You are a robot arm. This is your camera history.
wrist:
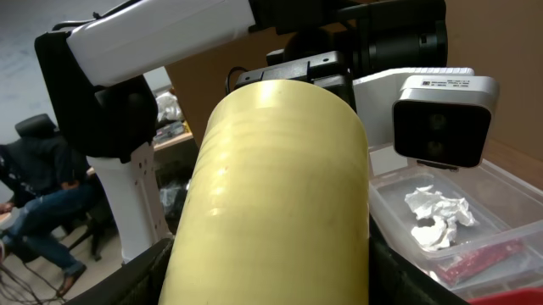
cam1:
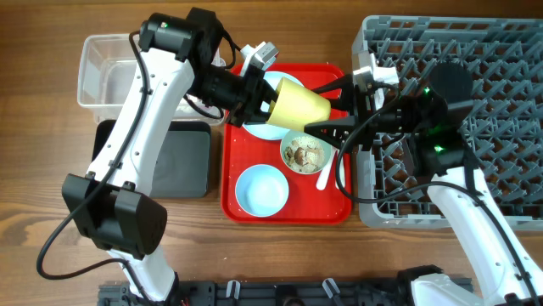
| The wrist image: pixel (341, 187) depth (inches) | 3.2 |
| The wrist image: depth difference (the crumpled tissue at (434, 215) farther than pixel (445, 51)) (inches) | 11.4 |
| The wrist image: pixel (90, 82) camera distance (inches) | 10.2 |
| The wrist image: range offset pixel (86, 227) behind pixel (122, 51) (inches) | 84.2 |
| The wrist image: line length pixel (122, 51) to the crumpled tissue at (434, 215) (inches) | 20.9 |
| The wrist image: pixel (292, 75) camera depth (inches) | 5.9 |
